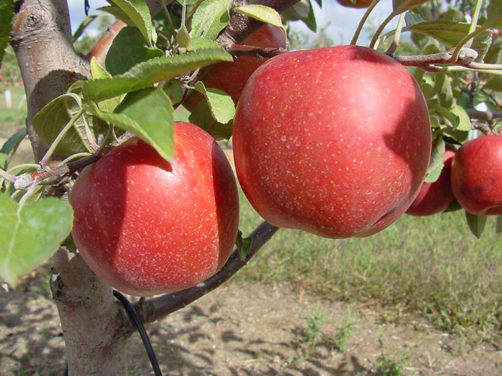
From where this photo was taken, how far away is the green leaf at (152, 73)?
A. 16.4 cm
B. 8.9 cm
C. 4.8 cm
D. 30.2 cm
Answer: D
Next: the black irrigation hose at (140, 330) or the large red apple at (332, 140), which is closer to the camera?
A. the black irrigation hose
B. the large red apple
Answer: B
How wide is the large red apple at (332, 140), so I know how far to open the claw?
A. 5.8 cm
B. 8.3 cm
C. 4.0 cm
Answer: B
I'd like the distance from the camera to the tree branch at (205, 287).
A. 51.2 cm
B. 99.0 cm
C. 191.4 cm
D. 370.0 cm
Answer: A
